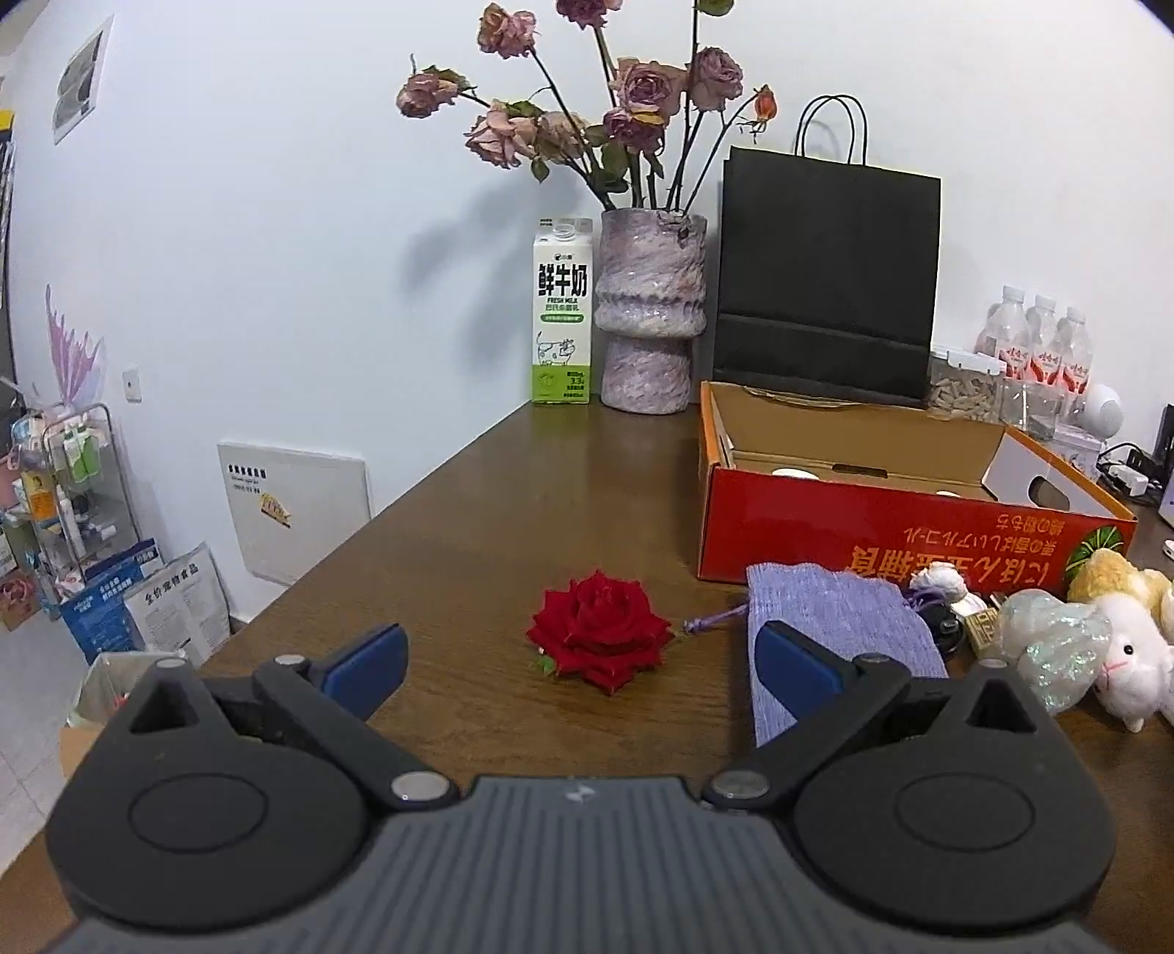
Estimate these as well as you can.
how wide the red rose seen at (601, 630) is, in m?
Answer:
approx. 0.053 m
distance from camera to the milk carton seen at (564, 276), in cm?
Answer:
approx. 62.8 cm
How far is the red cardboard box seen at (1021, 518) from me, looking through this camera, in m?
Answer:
approx. 0.253 m
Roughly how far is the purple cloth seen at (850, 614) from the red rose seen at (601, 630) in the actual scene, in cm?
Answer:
approx. 11.7 cm
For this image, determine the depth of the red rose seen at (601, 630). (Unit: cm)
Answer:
approx. 23.2 cm
